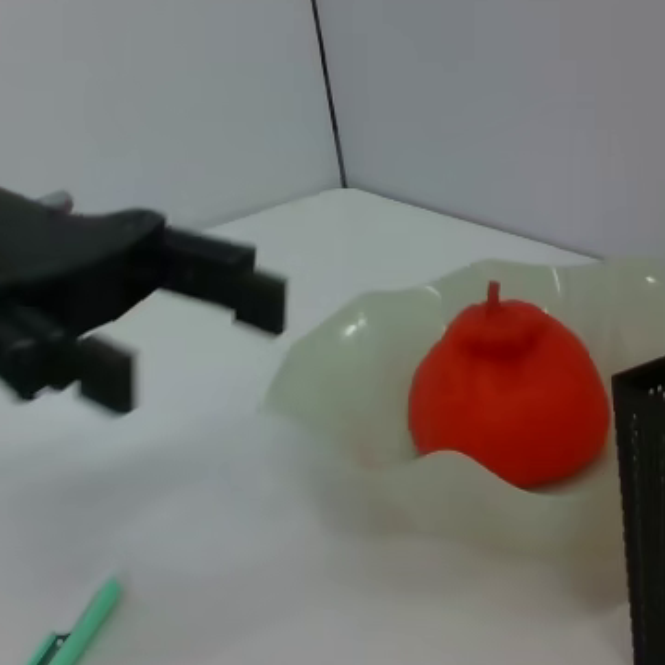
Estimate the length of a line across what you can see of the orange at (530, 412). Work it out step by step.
True size ≈ 8.3 cm
Endpoints: (431, 351), (599, 455)
Apparent size = sqrt((599 - 431)^2 + (455 - 351)^2) = 198 px
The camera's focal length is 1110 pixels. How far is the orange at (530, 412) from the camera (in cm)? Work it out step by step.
Distance = focal length * true size / apparent size = 1110 * 8.3 / 198 = 46.5 cm
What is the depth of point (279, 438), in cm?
57.5
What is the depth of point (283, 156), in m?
0.98
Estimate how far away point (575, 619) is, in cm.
40.5
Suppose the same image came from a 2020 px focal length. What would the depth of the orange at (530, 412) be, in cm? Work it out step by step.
Distance = focal length * true size / apparent size = 2020 * 8.3 / 198 = 84.7 cm
